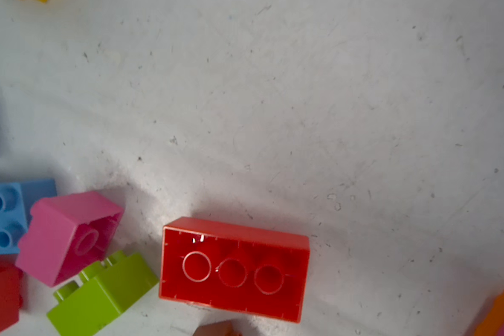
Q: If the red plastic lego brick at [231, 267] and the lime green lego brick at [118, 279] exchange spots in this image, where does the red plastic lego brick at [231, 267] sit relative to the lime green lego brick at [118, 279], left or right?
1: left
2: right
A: 1
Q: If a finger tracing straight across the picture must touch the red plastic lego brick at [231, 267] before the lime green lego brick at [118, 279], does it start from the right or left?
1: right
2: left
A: 1
